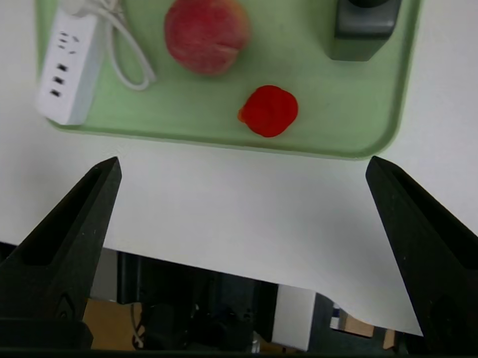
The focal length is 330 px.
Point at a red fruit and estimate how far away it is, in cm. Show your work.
Location: (269, 111)
Edge pixels: (253, 131), (286, 91)
Size in pixels = √((286 - 253)² + (131 - 91)²) = 52 px
Physical size ≈ 4.6 cm
Depth = focal length × physical size / size in pixels = 330 × 4.6 / 52 = 29.2 cm
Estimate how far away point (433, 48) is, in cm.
27.0
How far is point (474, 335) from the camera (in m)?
0.07
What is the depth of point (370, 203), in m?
0.30
